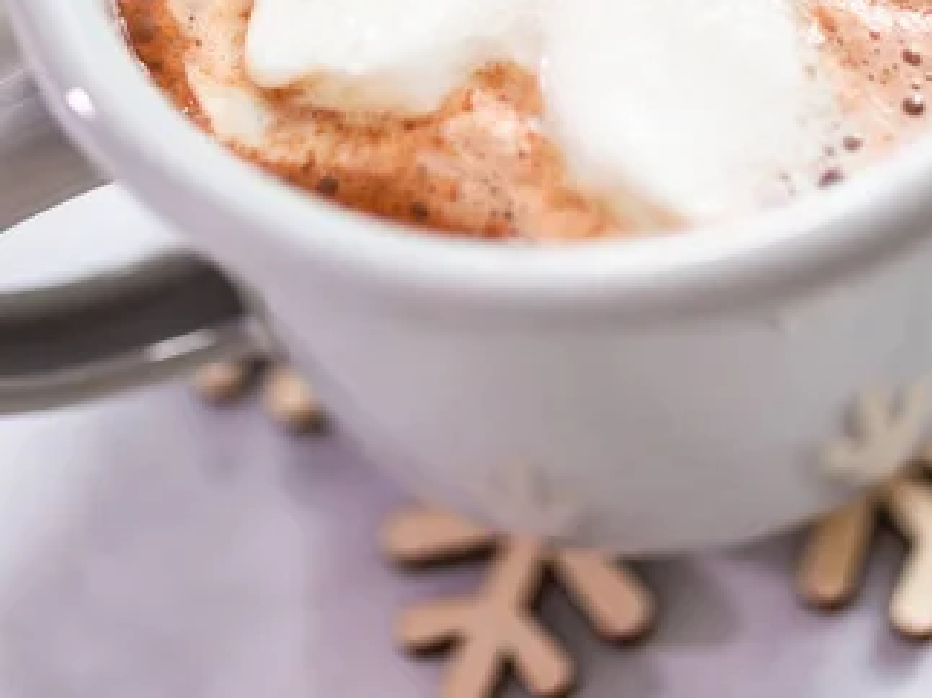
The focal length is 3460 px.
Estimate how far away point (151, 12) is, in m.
0.288
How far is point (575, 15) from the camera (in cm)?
27.5
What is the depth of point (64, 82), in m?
0.266
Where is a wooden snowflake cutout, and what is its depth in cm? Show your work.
Position in the image: (506, 607)
Endpoints: (385, 555), (647, 630)
Size in pixels = √((647 − 385)² + (630 − 555)²) = 273 px
Real size ≈ 2.4 cm
Depth = focal length × real size ÷ size in pixels = 3460 × 2.4 ÷ 273 = 30.4 cm
